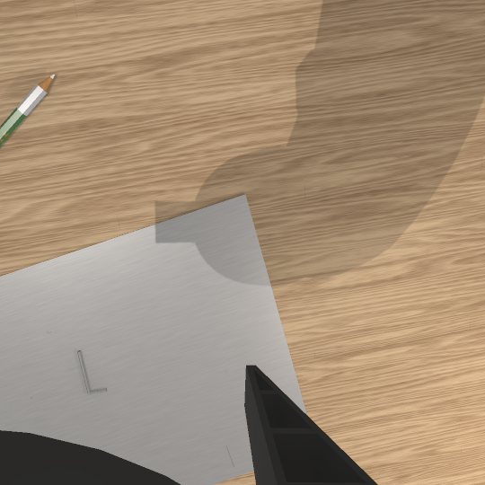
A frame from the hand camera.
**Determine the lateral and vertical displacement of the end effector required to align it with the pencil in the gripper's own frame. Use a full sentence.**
Relative to where the gripper currently aims, the pencil lies 11.6 cm to the left and 7.4 cm up.

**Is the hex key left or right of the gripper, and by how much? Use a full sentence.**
The lateral shift required before the jaws line up with the hex key is 7.4 cm to the left.

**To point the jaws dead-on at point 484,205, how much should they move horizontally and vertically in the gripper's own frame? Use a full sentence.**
In its own frame, the gripper should go toward point 484,205 by 27.4 cm to the right and 1.5 cm up.

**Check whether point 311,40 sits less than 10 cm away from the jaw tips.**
No

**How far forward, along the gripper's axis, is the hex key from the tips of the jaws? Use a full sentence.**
Only counting the approach direction, the hex key is forward of the fingertip plane by 21.7 cm.

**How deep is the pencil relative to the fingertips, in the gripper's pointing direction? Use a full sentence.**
Ignoring sideways offset, the pencil is ahead of the fingertips along the gripper's pointing direction by 19.7 cm.

